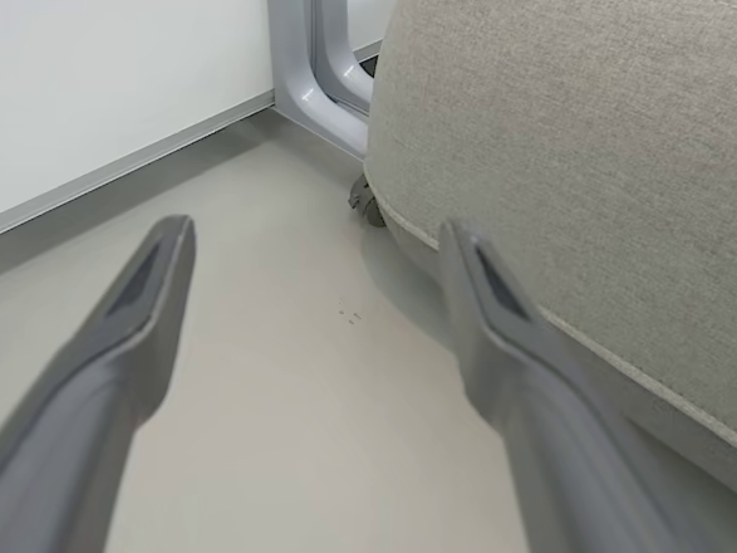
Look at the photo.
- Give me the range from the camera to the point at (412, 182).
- About 44 cm.
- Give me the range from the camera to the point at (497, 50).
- About 35 cm.
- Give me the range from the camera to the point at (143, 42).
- About 51 cm.
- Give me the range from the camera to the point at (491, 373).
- About 9 cm.
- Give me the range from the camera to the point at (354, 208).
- About 64 cm.
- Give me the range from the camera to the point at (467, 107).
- About 37 cm.
